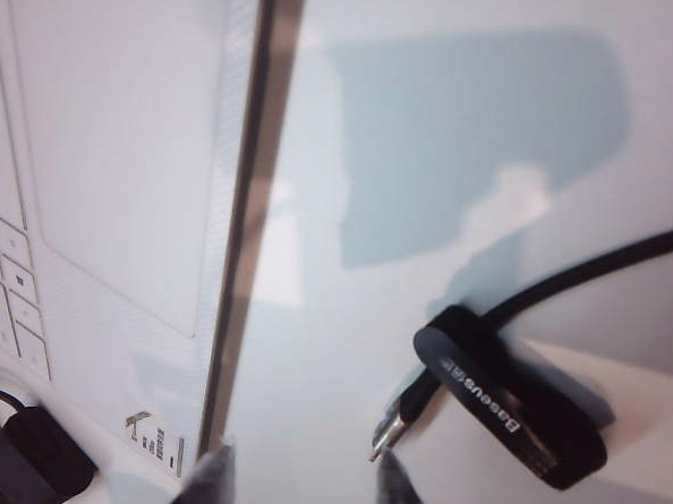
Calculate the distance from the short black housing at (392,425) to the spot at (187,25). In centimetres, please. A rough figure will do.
11 cm
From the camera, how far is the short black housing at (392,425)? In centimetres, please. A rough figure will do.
14 cm
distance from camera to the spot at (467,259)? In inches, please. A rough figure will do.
4 in
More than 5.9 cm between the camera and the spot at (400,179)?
Yes
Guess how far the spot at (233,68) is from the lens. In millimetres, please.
113 mm
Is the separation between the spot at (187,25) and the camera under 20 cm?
Yes
